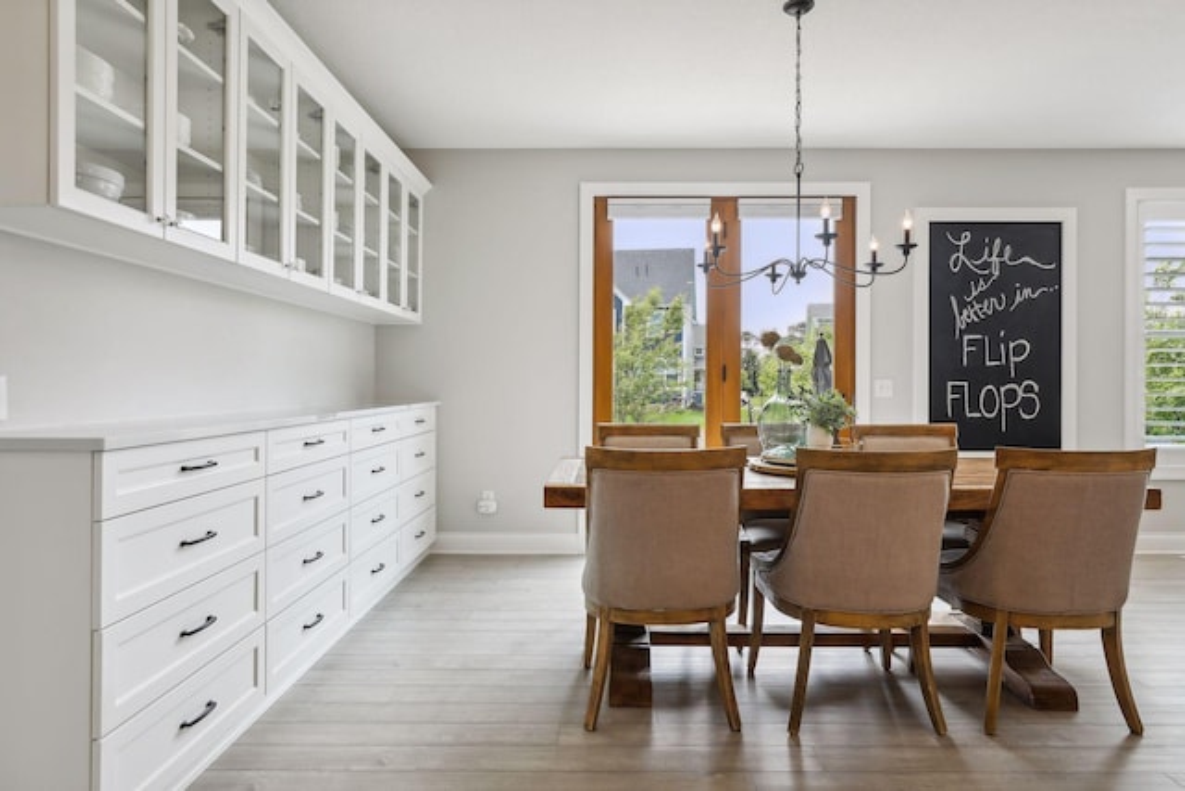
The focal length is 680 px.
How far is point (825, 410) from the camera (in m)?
2.684
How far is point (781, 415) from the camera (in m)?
2.850
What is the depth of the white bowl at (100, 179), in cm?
165.2
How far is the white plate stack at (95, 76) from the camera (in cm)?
163.0
